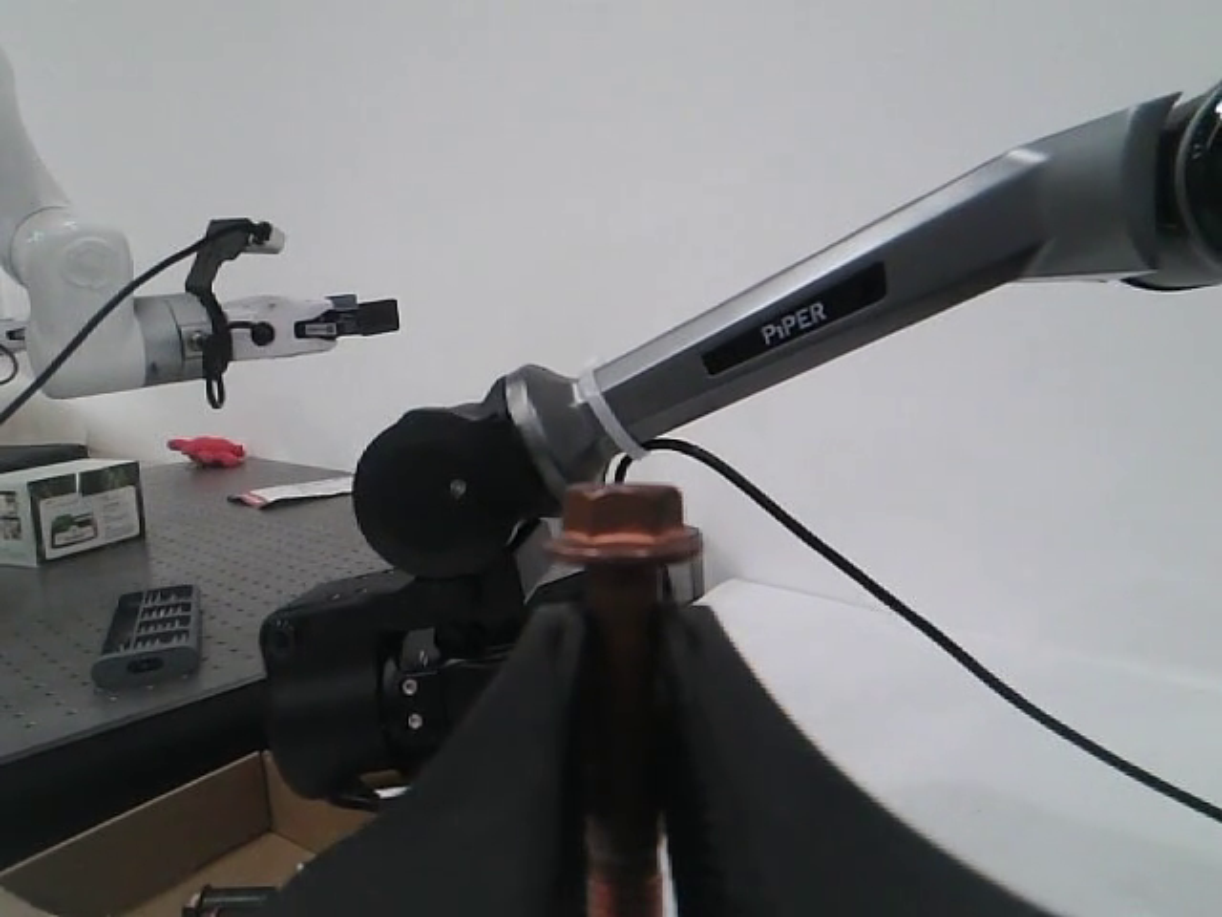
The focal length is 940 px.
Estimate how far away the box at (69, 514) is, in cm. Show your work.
Real size ≈ 10.3 cm
Opposite edges: (62, 462), (75, 553)
Apparent size = √((75 - 62)² + (553 - 462)²) = 92 px
Depth = focal length · real size / apparent size = 940 · 10.3 / 92 = 105.2 cm
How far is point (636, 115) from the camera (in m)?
0.999
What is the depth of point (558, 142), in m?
1.078
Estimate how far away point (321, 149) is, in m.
1.391
